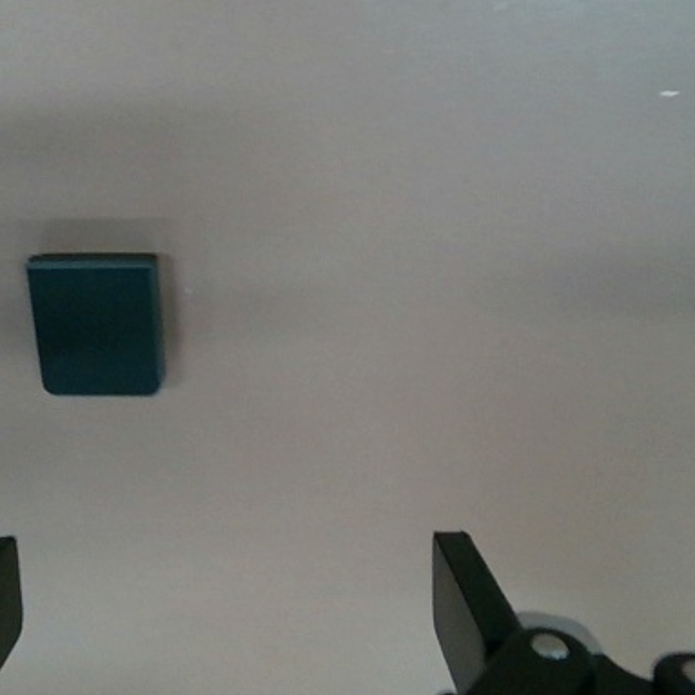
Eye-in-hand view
**I'm teleoperating. How do I nudge the gripper in its own frame to get to the phone seen at <100, 325>?**
For the tool tip to get to the phone seen at <100, 325>, move it 8.3 cm to the left, 1.4 cm up and 23.3 cm forward.

